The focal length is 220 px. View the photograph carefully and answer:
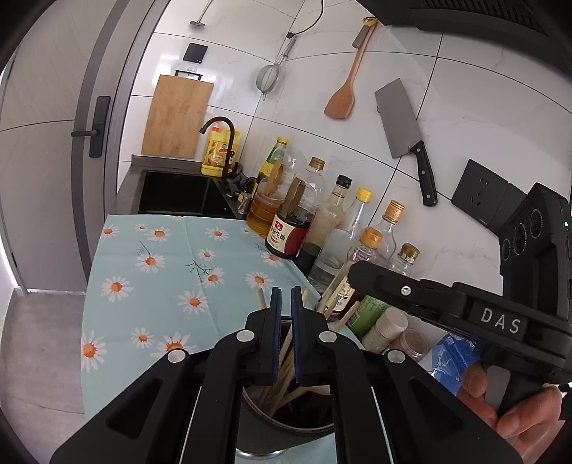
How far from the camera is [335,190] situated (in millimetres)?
464

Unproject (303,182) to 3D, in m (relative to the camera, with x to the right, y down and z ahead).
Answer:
(0.036, -0.129, 0.495)

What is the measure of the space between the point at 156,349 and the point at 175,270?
0.595 feet

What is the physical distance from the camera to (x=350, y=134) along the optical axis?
49.2cm

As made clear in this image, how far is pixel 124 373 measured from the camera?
185mm

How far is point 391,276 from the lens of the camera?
0.11 meters

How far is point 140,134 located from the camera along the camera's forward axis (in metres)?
0.73

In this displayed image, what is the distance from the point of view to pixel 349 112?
47.9 centimetres

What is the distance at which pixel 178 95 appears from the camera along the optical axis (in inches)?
27.44

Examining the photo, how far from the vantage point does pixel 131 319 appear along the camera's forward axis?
259mm

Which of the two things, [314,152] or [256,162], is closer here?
[314,152]

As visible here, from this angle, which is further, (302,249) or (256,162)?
(256,162)

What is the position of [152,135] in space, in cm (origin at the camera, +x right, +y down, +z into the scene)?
(-57.8, -44.0, 73.9)

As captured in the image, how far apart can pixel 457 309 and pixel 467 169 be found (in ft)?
1.13

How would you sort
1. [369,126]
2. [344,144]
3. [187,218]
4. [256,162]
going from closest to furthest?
[369,126], [344,144], [187,218], [256,162]

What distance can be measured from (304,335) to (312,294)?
0.41m

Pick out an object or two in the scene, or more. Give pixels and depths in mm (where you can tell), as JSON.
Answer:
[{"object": "black sink", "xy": [175, 196], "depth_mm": 893}, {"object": "dark round utensil holder", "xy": [286, 425]}, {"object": "cleaver", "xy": [408, 136], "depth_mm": 355}]

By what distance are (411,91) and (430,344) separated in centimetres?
51.8
